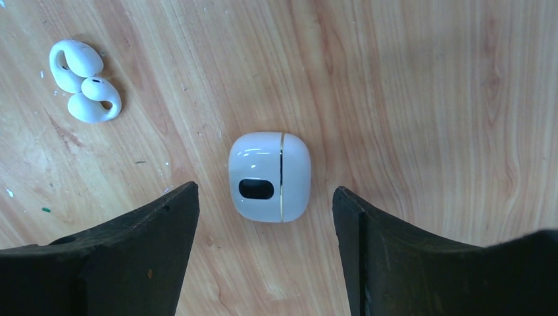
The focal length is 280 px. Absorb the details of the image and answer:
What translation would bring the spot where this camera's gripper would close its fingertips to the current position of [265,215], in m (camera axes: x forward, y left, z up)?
(0.009, 0.000, -0.015)

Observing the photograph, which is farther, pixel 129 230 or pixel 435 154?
pixel 435 154

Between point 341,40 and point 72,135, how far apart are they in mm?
166

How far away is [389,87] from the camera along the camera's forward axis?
0.15 metres

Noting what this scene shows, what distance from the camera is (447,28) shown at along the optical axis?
5.20 inches

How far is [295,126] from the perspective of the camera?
0.16 m

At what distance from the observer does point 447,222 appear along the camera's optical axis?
0.18 metres

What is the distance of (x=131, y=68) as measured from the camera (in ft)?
0.50

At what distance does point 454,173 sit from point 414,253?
0.414 feet

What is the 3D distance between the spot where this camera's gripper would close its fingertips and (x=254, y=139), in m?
0.03

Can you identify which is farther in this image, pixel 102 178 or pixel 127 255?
pixel 102 178

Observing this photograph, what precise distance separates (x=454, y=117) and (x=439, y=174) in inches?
1.37

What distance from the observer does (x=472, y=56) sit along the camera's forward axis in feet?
0.45

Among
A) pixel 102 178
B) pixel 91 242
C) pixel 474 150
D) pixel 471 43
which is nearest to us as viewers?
pixel 91 242

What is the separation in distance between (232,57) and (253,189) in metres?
0.07

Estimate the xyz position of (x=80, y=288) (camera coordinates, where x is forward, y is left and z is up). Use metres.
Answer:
(0.060, 0.042, -0.028)

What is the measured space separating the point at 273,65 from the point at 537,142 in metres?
0.15

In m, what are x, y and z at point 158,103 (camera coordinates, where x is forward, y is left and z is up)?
(0.159, 0.066, 0.030)

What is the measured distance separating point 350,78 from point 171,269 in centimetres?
12.1

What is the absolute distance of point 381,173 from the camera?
0.17m

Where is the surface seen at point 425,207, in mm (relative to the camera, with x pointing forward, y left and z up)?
(175, -93, -31)

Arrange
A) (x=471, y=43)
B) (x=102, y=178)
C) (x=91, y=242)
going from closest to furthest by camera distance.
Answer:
(x=91, y=242) → (x=471, y=43) → (x=102, y=178)

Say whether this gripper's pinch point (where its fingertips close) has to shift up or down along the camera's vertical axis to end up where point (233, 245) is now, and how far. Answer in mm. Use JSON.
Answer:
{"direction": "down", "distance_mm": 45}

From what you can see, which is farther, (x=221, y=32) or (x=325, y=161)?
(x=325, y=161)

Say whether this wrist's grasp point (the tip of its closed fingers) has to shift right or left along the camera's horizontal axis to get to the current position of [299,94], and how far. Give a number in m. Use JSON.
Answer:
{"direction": "right", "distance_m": 0.018}

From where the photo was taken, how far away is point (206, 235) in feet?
0.65

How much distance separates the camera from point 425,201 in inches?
6.80
